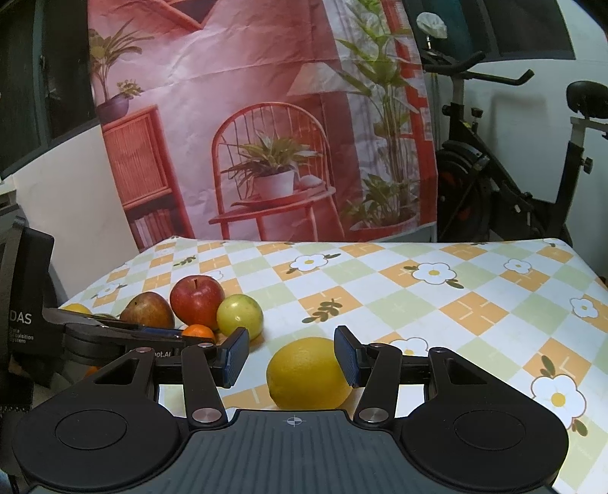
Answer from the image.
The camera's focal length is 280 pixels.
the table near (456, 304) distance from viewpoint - 257 mm.
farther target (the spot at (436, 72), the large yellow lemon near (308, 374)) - The spot at (436, 72).
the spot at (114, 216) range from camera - 1073 mm.
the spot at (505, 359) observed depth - 175 mm.
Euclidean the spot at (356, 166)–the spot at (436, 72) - 521 mm.
